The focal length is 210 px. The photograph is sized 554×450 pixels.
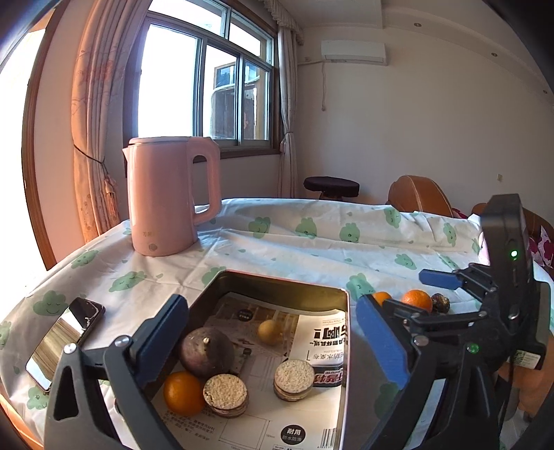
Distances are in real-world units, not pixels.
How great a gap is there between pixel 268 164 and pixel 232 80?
968 millimetres

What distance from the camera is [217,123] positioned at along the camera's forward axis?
1.520 metres

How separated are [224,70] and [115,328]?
6.409ft

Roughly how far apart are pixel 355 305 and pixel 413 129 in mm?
2545

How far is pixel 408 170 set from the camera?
79.07 inches

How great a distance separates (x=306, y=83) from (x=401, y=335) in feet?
9.385

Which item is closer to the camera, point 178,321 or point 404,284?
point 178,321

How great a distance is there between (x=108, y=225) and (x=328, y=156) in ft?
7.746

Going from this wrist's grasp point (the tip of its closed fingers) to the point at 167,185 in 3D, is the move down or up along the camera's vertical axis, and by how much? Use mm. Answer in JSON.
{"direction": "up", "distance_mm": 124}

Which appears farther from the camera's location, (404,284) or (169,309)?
(404,284)

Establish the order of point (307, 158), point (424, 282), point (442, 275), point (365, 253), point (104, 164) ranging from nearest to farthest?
1. point (442, 275)
2. point (424, 282)
3. point (365, 253)
4. point (104, 164)
5. point (307, 158)

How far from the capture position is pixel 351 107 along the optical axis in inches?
79.90

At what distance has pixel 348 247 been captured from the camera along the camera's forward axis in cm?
39.4

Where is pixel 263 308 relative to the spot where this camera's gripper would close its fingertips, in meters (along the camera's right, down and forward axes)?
(-0.009, 0.052, 0.115)

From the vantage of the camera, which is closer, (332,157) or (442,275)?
(442,275)

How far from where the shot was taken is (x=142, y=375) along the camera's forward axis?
5.9 cm

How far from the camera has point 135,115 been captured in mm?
789

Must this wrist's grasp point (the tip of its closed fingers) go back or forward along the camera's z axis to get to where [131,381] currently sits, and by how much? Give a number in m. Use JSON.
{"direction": "back", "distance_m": 0.085}

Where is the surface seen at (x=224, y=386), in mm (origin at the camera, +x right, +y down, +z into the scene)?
(-34, 111, 127)

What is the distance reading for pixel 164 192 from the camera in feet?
1.075

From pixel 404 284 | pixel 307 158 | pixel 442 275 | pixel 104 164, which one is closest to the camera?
pixel 442 275

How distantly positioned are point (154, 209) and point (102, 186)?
620 mm

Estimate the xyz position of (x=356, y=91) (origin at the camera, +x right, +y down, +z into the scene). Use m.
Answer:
(1.006, -1.713, 1.921)

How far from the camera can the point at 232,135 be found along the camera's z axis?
1725 millimetres

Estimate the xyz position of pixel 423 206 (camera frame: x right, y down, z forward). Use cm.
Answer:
(98.4, -19.8, 109.6)

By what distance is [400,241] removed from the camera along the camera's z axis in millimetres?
403

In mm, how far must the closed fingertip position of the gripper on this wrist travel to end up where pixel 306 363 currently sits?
75
